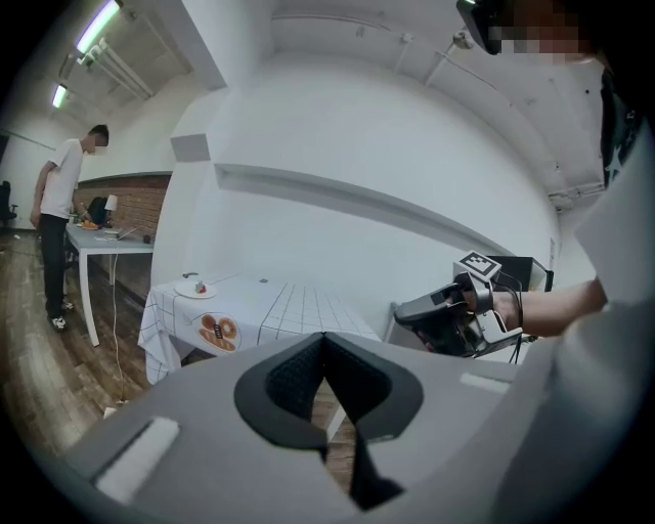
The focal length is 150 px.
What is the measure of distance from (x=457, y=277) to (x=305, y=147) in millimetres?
1108

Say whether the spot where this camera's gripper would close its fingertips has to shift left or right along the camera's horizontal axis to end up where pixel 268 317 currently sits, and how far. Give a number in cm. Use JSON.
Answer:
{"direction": "left", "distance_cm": 18.9}

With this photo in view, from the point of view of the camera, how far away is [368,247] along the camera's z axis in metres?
1.106

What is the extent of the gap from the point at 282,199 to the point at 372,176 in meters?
0.640

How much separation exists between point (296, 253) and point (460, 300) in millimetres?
990

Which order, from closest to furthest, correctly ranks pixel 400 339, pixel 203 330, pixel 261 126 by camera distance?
pixel 203 330
pixel 261 126
pixel 400 339

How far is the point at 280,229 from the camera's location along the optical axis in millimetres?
1062

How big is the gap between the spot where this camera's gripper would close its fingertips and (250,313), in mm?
420

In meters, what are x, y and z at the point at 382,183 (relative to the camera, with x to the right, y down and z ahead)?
(0.367, -0.509, 0.935)

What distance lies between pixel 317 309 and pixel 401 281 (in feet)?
2.629

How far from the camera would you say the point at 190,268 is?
0.899 meters

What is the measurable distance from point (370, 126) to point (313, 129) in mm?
426

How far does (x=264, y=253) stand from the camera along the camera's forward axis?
3.476ft

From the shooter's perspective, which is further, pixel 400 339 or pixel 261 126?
pixel 400 339

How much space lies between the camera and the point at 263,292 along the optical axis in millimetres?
668

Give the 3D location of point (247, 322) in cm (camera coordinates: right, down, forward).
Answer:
(-22.4, 17.7, 38.7)

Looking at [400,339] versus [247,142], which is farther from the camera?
[400,339]

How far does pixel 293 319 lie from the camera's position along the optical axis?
1.562 feet

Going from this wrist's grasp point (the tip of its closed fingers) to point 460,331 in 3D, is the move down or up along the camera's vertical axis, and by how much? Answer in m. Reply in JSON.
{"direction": "down", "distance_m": 0.051}

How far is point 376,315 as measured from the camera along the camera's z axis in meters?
1.127

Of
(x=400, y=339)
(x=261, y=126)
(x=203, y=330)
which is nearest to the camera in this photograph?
(x=203, y=330)

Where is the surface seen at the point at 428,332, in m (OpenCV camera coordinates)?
(0.155, 0.111, 0.199)

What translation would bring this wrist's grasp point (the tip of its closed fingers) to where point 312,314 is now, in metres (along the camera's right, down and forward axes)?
(-0.063, 0.154, 0.453)

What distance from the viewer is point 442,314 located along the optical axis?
0.183 meters

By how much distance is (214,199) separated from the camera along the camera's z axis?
0.992 m

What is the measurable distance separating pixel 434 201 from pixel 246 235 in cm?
140.7
